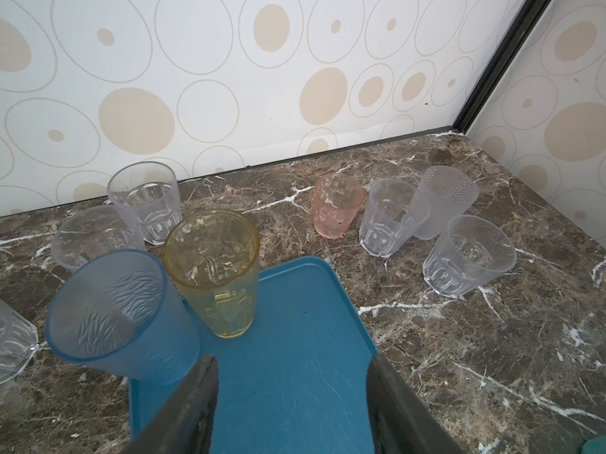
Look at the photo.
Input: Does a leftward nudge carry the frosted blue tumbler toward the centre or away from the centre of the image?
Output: Away from the centre
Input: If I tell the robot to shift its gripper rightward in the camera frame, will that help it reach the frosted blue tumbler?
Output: No
